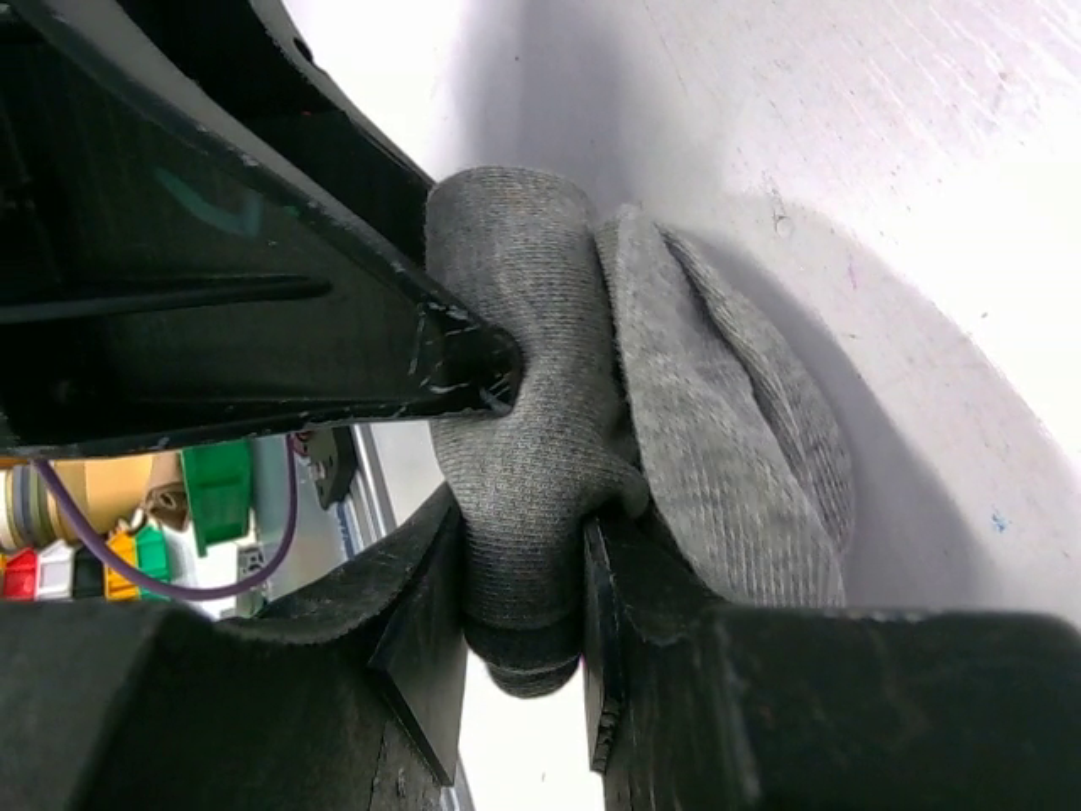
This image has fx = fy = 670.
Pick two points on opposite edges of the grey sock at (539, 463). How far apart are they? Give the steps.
Actual size ≈ 9.0 cm
Opposite edges: (489, 169), (574, 662)
Size in pixels = sqrt((574 - 489)^2 + (662 - 169)^2) = 500 px
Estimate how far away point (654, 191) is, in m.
0.128
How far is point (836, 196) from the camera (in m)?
0.095
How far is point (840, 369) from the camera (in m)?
0.098
